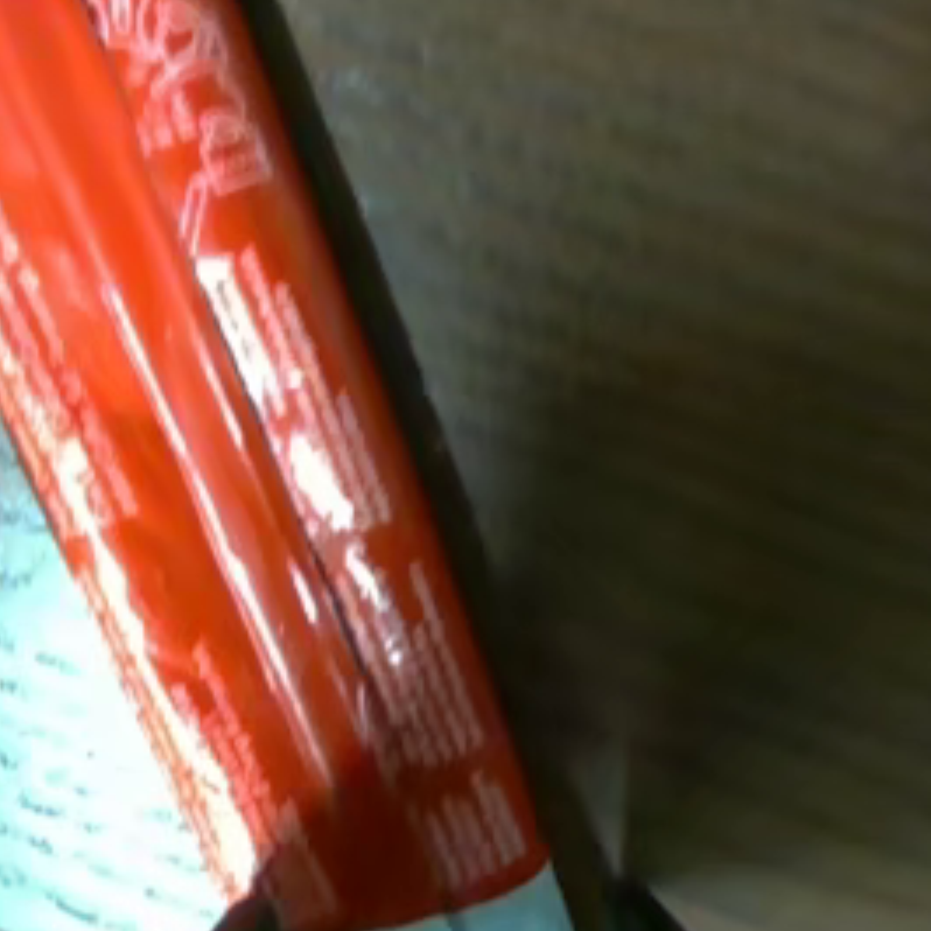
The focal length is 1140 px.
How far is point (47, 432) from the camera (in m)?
0.088
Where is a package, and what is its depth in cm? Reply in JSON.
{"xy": [54, 68], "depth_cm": 8.1}
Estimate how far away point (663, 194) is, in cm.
8.9
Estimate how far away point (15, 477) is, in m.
0.100
